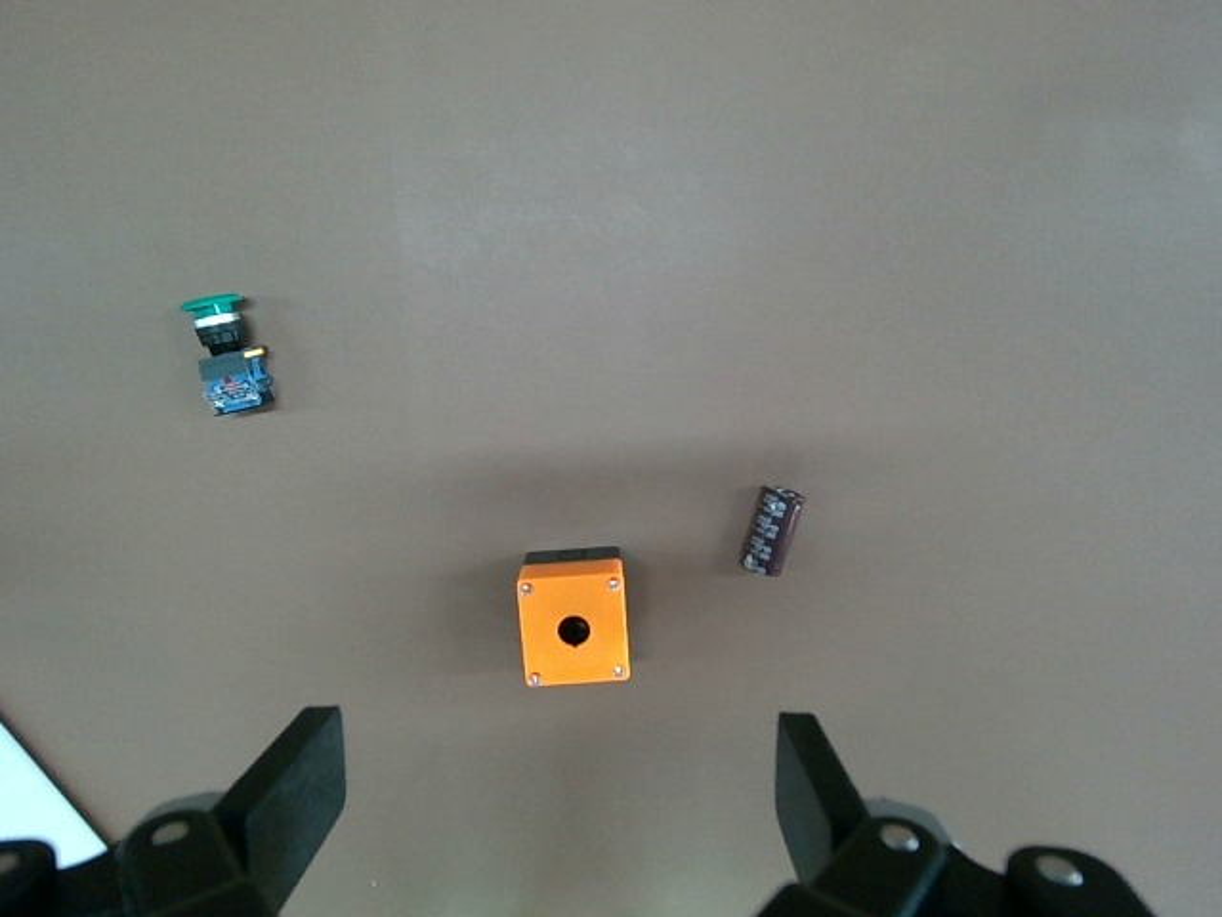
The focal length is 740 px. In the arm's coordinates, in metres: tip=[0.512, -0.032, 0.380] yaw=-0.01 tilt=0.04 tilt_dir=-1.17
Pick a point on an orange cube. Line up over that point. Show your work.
Orange cube: pixel (573, 621)
Where the gripper would land: (587, 461)
Offset right in the image ≈ -0.011 m
Offset up in the image ≈ -0.107 m
Image right, in the arm's axes = (cos(yaw), sin(yaw)) = (cos(-0.01), sin(-0.01)) = (1.000, -0.010)
Image up, in the arm's axes = (-sin(yaw), cos(yaw)) = (0.010, 1.000)
Move = offset right × image right + offset up × image up = -0.011 × (1.000, -0.010) + (-0.107) × (0.010, 1.000) = (-0.012, -0.107) m
New position = tip + move = (0.512, -0.032) + (-0.012, -0.107) = (0.500, -0.139) m
Distance to move = √((-0.012)² + (-0.107)²) = 0.108 m
Lined up already (within 0.02 m)? 0.108 ≥ 0.02, so no
